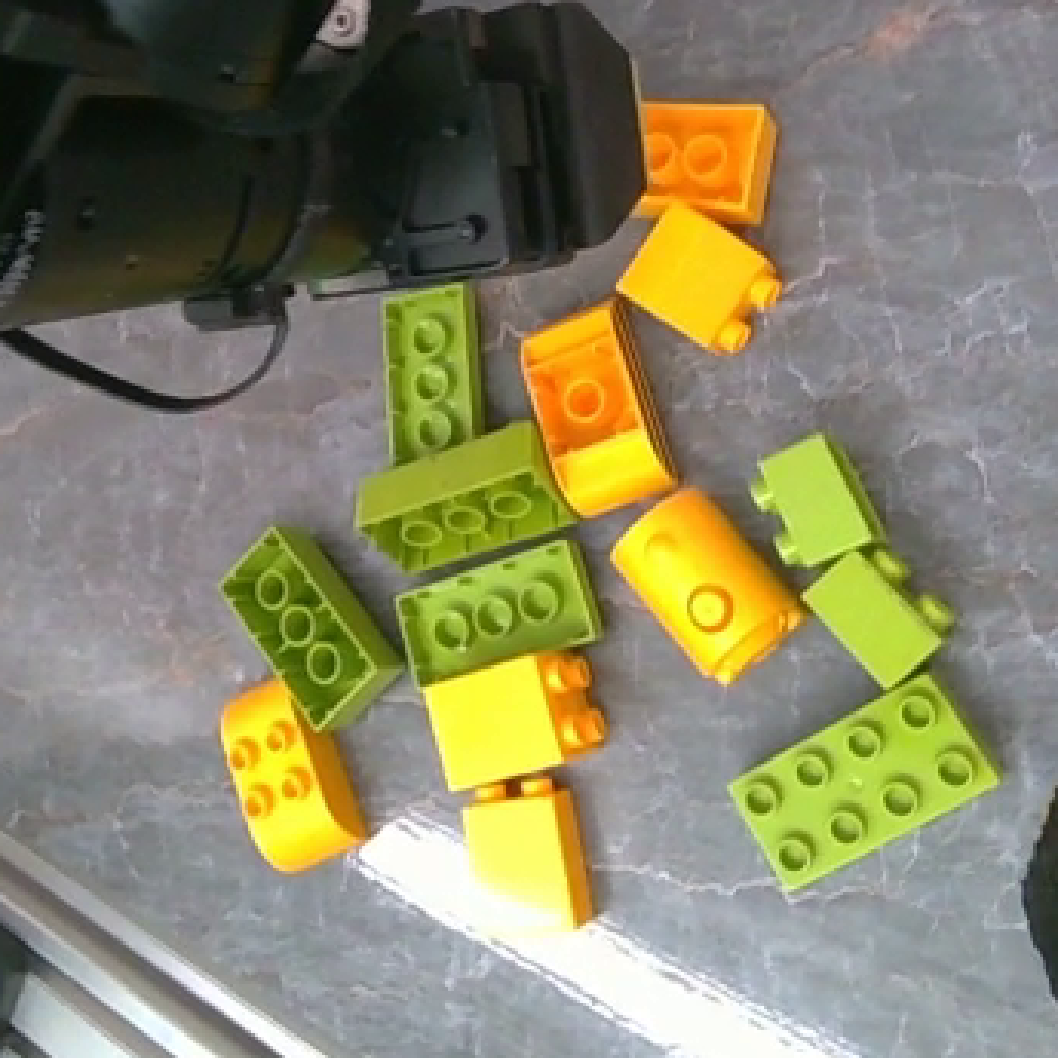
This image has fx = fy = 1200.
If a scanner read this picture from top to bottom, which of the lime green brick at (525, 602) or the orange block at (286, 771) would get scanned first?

The lime green brick

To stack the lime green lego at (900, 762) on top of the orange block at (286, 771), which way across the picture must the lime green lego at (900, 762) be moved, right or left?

Left

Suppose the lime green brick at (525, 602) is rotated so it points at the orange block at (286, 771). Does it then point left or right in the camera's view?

Left

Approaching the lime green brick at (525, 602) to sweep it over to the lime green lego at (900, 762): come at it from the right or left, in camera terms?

Left

